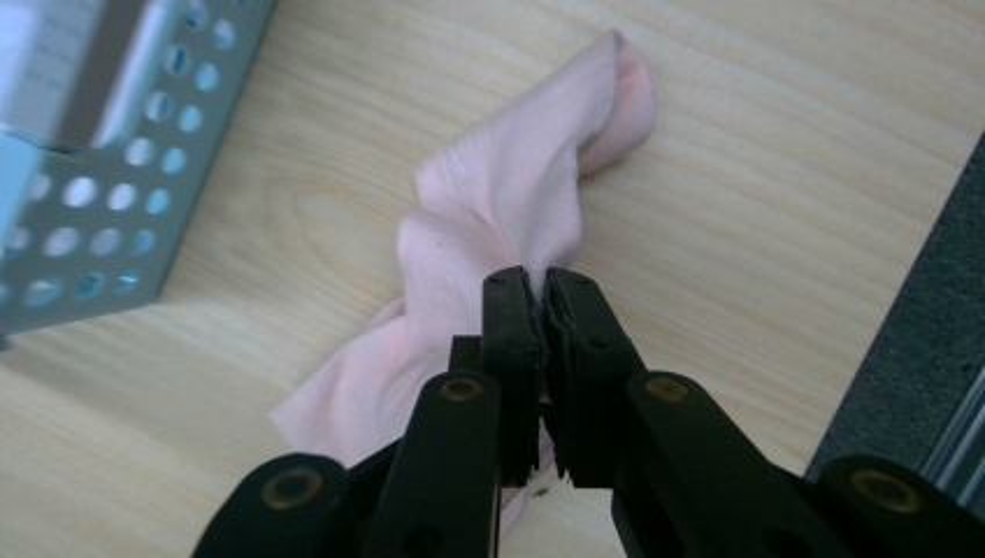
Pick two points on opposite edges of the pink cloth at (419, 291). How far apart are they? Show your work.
Actual span ≈ 18.8 cm
Endpoints: (282, 433), (642, 63)
Apparent span = sqrt((642 - 282)^2 + (433 - 63)^2) = 516 px
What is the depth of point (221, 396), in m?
0.20
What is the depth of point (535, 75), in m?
0.18
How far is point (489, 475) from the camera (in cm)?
5.6
